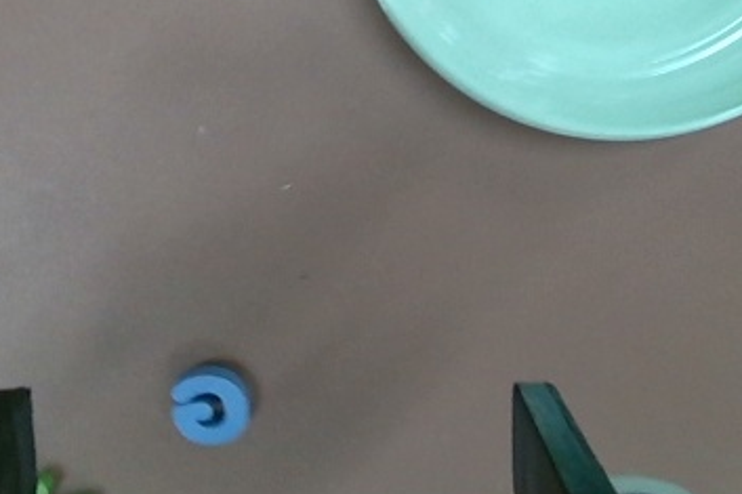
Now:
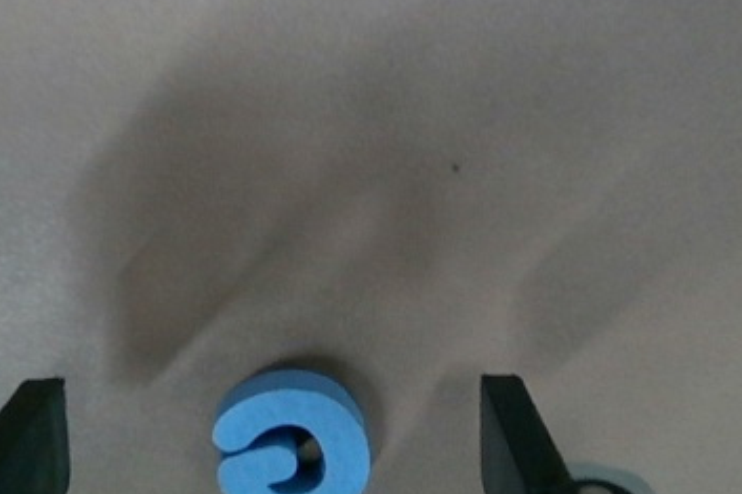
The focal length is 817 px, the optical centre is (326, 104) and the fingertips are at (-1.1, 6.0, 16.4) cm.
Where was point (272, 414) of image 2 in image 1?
[201, 387]
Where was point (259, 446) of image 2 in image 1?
[194, 402]
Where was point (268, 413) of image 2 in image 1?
[199, 386]
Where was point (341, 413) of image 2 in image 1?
[233, 389]
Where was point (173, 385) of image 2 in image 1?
[141, 367]
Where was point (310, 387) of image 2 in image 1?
[218, 375]
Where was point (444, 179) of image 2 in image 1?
[296, 281]
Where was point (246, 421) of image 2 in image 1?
[188, 389]
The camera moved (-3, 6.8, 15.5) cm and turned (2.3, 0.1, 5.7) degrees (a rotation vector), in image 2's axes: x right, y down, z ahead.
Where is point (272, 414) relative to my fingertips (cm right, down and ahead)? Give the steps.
In image 1: (201, 387)
Lens distortion: too large to triangulate
Estimated depth ≈ 15.8 cm
Right of the camera = (x - centre x) × depth / focal length = (272 - 326) × 15.8 / 817 = -1.0 cm
Down from the camera = (y - centre y) × depth / focal length = (414 - 104) × 15.8 / 817 = 6.0 cm
Offset = (right, down, depth) - fingertips = (-1.0, 6.0, 15.8) - (-1.1, 6.0, 16.4) = (0.1, 0.0, -0.6) cm
Would closing now pinch that exact spot? yes
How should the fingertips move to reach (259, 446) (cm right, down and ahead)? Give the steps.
In image 1: (194, 402)
Lens distortion: small, but there's too little parallax to triangulate reliably
Estimated depth ≈ 15.9 cm
Right of the camera = (x - centre x) × depth / focal length = (259 - 326) × 15.9 / 817 = -1.3 cm
Down from the camera = (y - centre y) × depth / focal length = (446 - 104) × 15.9 / 817 = 6.7 cm
Offset = (right, down, depth) - fingertips = (-1.3, 6.7, 15.9) - (-1.1, 6.0, 16.4) = (-0.2, 0.7, -0.5) cm
Would closing now pinch that exact spot? yes
